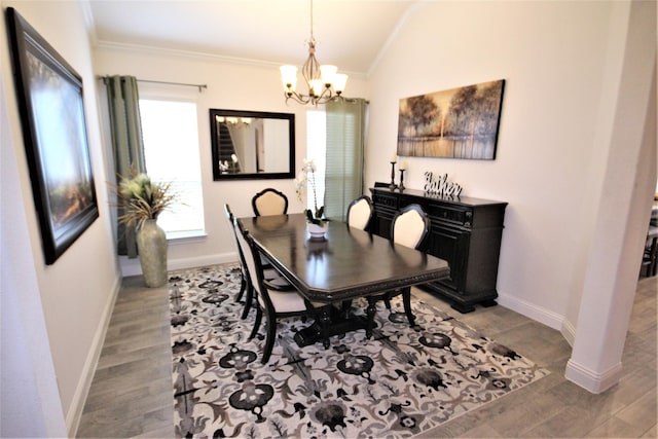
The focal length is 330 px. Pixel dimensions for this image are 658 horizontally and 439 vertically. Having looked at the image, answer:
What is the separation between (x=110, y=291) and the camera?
329 cm

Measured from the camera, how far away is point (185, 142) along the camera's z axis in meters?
4.22

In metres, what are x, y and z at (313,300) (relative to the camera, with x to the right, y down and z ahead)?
(-0.09, 0.45, 1.86)

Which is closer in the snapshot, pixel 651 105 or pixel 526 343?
pixel 651 105

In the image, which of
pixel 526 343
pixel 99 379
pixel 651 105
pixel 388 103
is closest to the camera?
pixel 651 105

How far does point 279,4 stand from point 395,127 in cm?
208

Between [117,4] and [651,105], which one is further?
[117,4]

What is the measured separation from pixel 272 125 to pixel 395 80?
1789 millimetres

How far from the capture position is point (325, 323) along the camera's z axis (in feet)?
8.26

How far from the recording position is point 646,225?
2043 mm

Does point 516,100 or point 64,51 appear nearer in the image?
point 64,51

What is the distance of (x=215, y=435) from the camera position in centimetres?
180

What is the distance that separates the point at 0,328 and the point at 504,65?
13.1 ft

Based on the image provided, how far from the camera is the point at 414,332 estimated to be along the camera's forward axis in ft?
9.40

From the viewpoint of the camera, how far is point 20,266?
4.60 ft

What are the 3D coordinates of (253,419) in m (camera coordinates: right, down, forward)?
(-0.43, 1.14, 1.91)

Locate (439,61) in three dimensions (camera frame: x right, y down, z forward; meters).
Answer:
(1.28, -1.83, 3.87)

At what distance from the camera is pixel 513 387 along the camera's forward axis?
2.20m

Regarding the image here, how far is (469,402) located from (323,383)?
92 cm

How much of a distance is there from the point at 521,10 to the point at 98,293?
4.39 m

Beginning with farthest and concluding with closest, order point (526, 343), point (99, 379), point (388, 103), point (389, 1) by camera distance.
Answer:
point (388, 103) > point (389, 1) > point (526, 343) > point (99, 379)

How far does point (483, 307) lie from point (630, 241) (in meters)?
1.57

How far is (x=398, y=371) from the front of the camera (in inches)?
92.3
